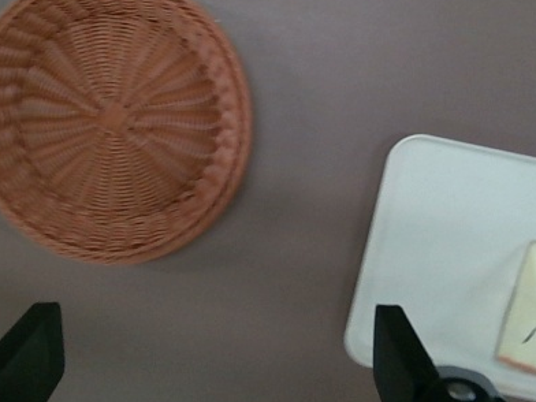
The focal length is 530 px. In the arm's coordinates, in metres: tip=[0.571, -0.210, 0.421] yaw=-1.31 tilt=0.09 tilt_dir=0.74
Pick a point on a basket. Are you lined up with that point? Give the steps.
Basket: at (105, 114)
Where the gripper would land: (265, 155)
Offset right in the image ≈ -0.170 m
Offset up in the image ≈ 0.047 m
Image right, in the arm's axes = (cos(yaw), sin(yaw)) = (cos(-1.31), sin(-1.31)) = (0.258, -0.966)
Image up, in the arm's axes = (-sin(yaw), cos(yaw)) = (0.966, 0.258)
Move = offset right × image right + offset up × image up = -0.170 × (0.258, -0.966) + 0.047 × (0.966, 0.258) = (0.002, 0.176) m
New position = tip + move = (0.571, -0.210) + (0.002, 0.176) = (0.573, -0.034) m
Length of the move = √(0.002² + 0.176²) = 0.176 m
Lined up (within 0.02 m)? 0.176 ≥ 0.02, so no
